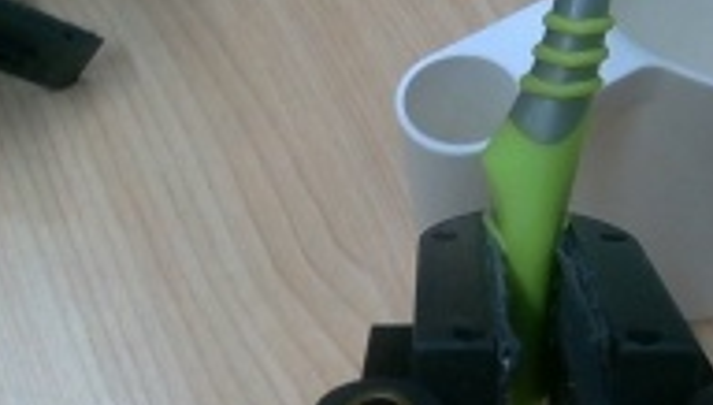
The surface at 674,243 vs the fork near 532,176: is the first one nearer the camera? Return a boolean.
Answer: False
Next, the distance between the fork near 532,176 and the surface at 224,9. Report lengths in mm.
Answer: 225 mm.
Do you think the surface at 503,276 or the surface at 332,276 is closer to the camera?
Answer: The surface at 503,276.
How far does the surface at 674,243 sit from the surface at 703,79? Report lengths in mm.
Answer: 55 mm.
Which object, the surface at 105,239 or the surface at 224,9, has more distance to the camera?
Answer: The surface at 224,9.
